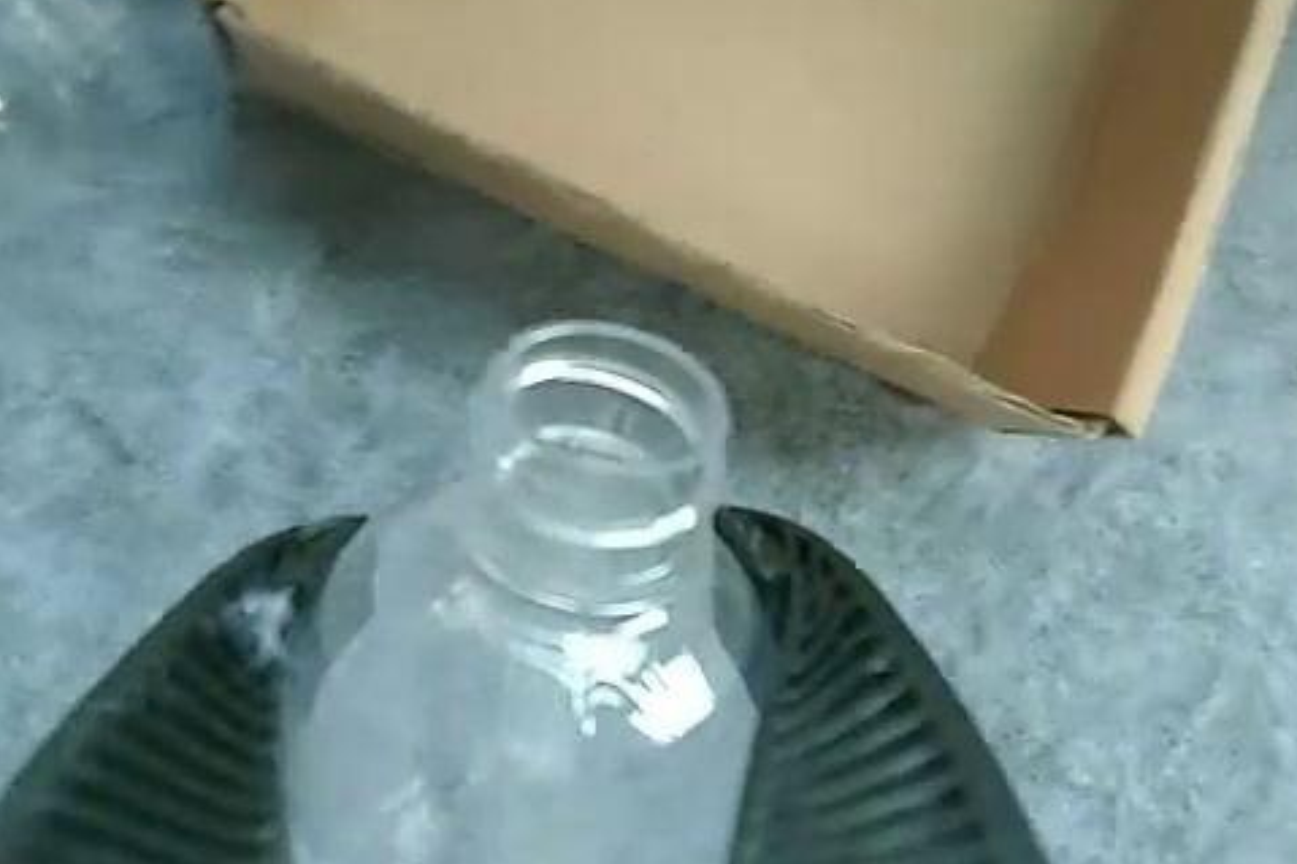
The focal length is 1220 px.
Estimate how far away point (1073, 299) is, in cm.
20.9
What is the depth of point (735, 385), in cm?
21.7
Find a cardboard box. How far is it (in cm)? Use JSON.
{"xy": [916, 98], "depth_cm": 23.0}
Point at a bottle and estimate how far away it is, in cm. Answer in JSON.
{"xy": [526, 716], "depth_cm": 10.8}
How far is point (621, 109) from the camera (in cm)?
22.0
